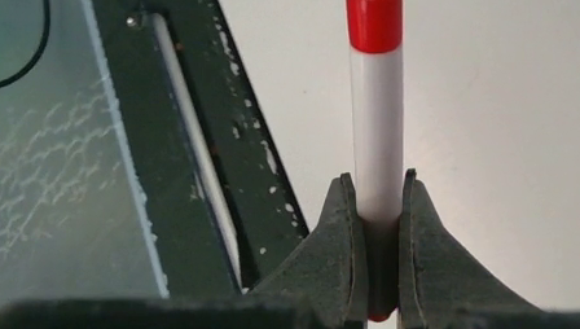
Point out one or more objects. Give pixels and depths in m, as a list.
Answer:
- pen (378, 124): 0.100 m

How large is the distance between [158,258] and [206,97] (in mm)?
120

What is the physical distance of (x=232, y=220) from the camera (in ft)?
1.270

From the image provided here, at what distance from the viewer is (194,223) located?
405 millimetres

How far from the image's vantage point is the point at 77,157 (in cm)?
50.7

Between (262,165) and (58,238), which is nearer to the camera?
(262,165)

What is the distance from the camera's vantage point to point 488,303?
70 mm

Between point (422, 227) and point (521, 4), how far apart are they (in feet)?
0.701

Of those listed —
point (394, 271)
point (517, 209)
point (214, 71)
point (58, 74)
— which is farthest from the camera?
point (58, 74)

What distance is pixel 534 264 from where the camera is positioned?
256mm

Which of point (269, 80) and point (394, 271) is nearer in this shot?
point (394, 271)

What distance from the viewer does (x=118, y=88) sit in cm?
48.2

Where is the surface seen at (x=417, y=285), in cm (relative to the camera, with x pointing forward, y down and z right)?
(8.0, 1.7, 1.8)

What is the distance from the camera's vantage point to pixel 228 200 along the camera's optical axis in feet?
1.286

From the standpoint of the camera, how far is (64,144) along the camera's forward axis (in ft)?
1.716

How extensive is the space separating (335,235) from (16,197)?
52.7 centimetres

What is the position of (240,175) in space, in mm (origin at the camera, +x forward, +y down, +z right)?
(388, 7, -31)

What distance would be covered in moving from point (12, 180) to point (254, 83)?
0.988ft
